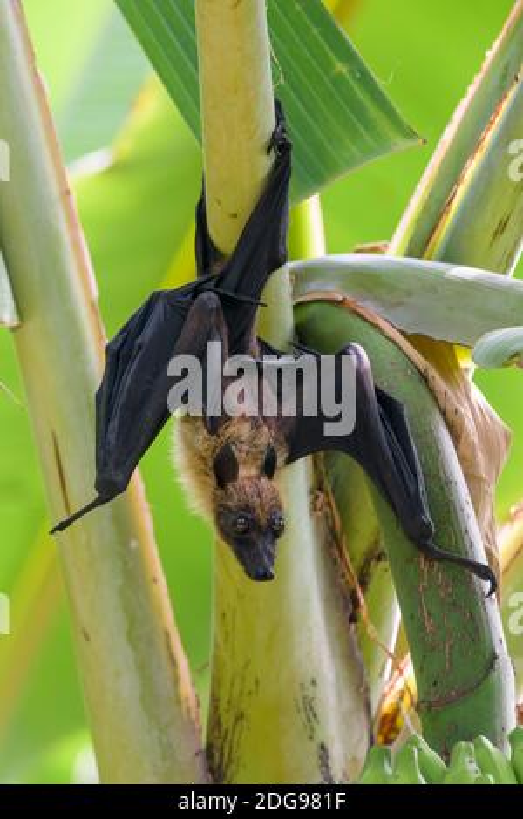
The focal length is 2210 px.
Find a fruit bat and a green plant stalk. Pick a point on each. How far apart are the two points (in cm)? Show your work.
Fruit bat: at (258, 438), depth ≈ 130.2 cm
Green plant stalk: at (421, 582), depth ≈ 121.6 cm
Offset in the image plane ≈ 11.9 cm
Depth offset = 130.2 - 121.6 = 8.6 cm
Total distance = sqrt(offset in the image plane^2 + depth offset^2) = sqrt(11.9^2 + 8.6^2) = 14.7 cm
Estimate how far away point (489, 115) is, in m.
1.393
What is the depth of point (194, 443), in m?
1.312
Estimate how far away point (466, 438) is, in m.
1.284
